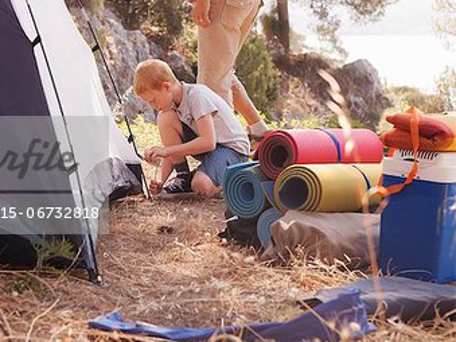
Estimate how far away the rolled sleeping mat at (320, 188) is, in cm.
277.3
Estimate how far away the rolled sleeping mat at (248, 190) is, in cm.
302.3
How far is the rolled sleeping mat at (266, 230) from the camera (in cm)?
293.0
